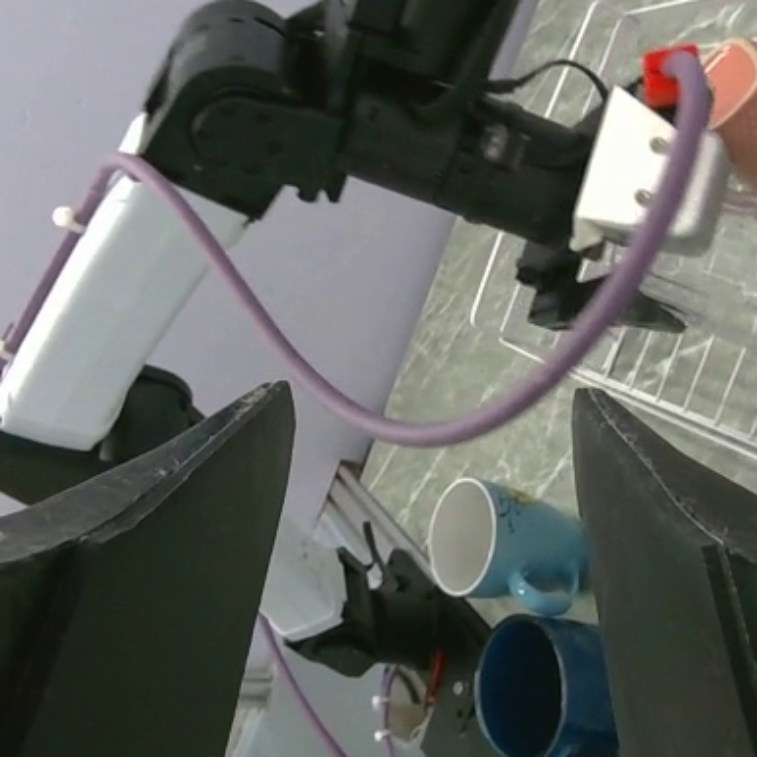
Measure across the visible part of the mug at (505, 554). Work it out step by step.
Actual size: about 7.2 cm
Opposite edges: (497, 597), (519, 493)
Apparent size = sqrt((519 - 497)^2 + (597 - 493)^2) = 106 px
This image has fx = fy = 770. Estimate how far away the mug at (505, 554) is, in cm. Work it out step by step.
Depth = focal length * actual size / apparent size = 770 * 7.2 / 106 = 52.3 cm
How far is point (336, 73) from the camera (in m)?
0.306
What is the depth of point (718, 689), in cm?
6.3
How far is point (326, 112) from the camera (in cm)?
31.0
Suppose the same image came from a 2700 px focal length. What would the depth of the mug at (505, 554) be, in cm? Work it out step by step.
Depth = focal length * actual size / apparent size = 2700 * 7.2 / 106 = 183.4 cm
